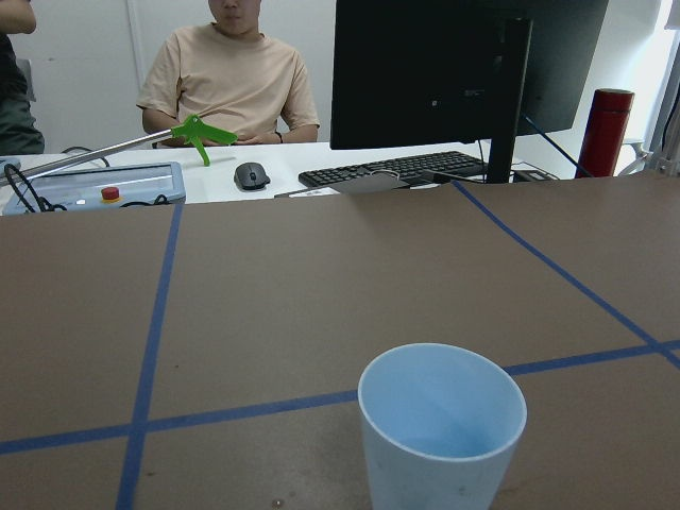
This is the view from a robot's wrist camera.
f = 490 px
Q1. Give me the depth of the spot at pixel x=532, y=491.
A1. 28.6 cm

Q2. Depth reading at the spot at pixel x=500, y=299?
A2. 46.6 cm

Q3. is the camera less than 20 cm away from the spot at pixel x=105, y=355
(Y/N)
A3. N

